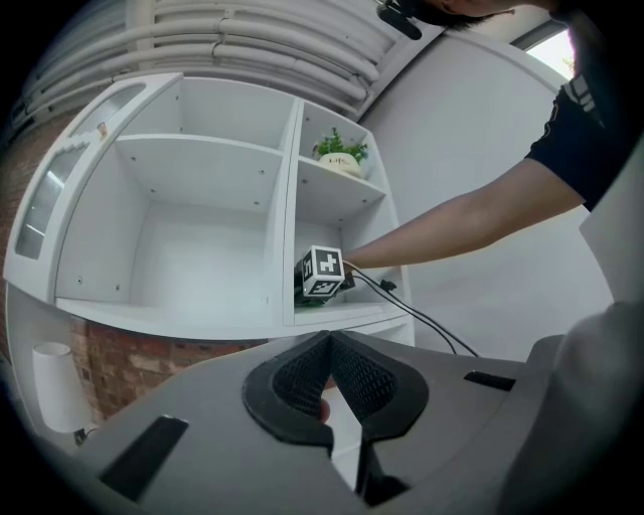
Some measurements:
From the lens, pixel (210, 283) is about 35.4 cm away.
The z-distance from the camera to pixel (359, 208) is 46.4 cm.
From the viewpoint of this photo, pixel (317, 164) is 29.8 cm away.
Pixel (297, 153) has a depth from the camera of 28.1 cm.
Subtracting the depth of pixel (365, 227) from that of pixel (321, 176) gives -13.9 cm.
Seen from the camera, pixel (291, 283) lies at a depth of 21.3 cm.
